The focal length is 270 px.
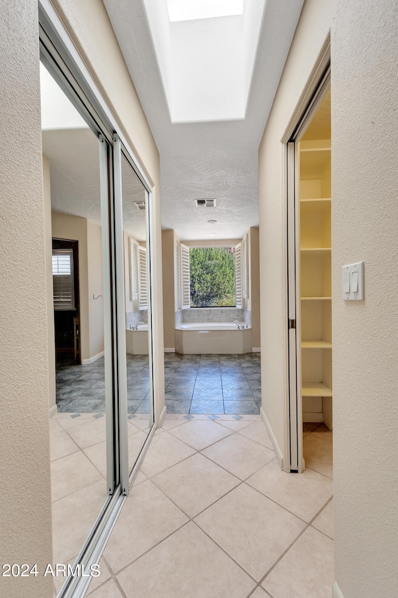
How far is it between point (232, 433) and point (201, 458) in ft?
1.40

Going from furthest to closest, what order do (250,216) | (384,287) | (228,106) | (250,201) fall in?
(250,216)
(250,201)
(228,106)
(384,287)

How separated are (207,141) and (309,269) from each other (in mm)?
1410

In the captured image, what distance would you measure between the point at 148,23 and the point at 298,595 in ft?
8.46

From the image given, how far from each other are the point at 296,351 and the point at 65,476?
138 cm

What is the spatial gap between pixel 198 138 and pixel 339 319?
1.98 m

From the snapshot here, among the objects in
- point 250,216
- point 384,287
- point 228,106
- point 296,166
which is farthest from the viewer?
point 250,216

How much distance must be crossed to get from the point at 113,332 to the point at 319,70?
5.21ft

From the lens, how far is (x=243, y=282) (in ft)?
18.6

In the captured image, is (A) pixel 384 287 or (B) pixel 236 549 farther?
(B) pixel 236 549

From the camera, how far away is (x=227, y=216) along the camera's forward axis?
4480 mm

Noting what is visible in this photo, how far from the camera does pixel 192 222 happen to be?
479cm

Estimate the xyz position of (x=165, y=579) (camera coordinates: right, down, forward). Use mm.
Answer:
(-136, 1140, 1111)

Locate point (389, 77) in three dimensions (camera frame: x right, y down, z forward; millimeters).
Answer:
(458, -531, 655)

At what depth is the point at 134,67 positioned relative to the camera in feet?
5.17

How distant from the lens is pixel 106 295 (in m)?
1.50

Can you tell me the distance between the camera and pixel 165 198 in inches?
142

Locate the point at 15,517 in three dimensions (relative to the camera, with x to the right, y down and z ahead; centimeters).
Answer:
(-44, 52, 65)

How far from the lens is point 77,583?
3.51 feet

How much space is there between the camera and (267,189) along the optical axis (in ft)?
7.03

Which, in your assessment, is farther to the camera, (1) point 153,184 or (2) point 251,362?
(2) point 251,362

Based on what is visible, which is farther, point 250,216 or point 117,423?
point 250,216

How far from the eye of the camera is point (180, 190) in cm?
336
